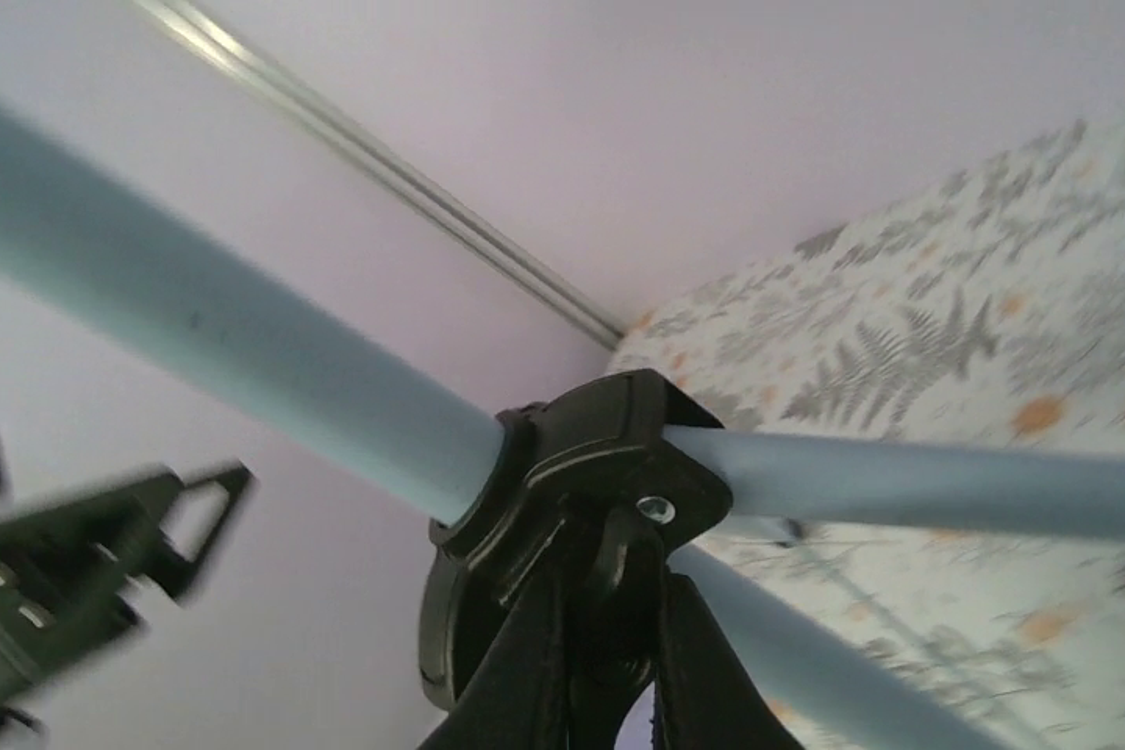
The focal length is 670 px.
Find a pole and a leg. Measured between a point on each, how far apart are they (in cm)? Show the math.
Pole: pixel (172, 321), depth: about 7.8 cm
Leg: pixel (971, 488), depth: about 9.6 cm
Offset in the image plane: about 10.6 cm
Depth offset = 9.6 - 7.8 = 1.8 cm
Distance = sqrt(offset in the image plane^2 + depth offset^2) = sqrt(10.6^2 + 1.8^2) = 10.8 cm
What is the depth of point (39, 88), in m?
0.607
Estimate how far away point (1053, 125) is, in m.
0.429
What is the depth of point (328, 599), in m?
0.657
